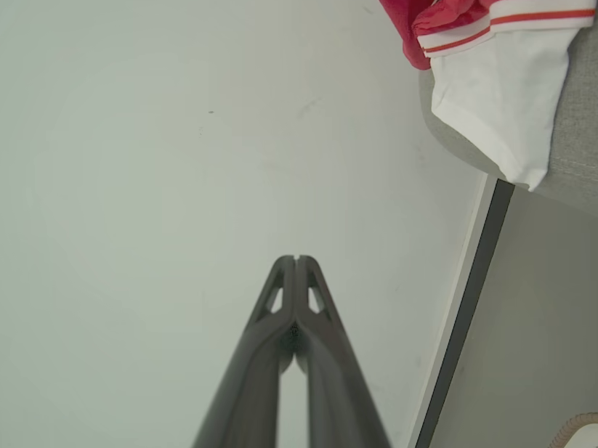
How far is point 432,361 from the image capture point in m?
0.821

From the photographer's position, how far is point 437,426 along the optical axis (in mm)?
917

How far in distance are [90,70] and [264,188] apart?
1.145 feet

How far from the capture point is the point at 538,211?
0.661 m

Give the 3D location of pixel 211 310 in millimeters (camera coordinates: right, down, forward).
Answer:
(-188, 185, 747)

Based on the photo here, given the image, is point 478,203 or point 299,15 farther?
point 478,203

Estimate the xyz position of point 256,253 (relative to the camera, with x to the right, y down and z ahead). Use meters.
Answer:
(-0.087, 0.060, 0.713)

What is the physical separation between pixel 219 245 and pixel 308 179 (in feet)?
0.717

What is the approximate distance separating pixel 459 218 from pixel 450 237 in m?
0.043

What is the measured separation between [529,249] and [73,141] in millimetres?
871

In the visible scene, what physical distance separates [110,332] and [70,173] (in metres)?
0.343

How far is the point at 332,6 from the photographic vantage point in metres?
0.593

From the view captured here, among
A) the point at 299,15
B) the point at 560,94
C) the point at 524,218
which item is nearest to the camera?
the point at 560,94

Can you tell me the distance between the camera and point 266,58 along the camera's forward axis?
0.610 m

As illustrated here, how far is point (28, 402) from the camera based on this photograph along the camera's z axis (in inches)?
31.12

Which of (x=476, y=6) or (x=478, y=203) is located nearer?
(x=476, y=6)

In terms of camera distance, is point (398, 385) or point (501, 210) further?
point (398, 385)

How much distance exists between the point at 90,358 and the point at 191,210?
423mm

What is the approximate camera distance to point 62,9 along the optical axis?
1.865ft

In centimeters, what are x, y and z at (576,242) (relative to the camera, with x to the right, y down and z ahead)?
(45.9, 3.1, 57.3)

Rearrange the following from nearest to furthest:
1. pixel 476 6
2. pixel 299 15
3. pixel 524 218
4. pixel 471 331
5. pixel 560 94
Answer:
1. pixel 560 94
2. pixel 476 6
3. pixel 299 15
4. pixel 524 218
5. pixel 471 331

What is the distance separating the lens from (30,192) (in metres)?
0.651

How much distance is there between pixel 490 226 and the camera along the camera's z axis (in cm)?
72.1
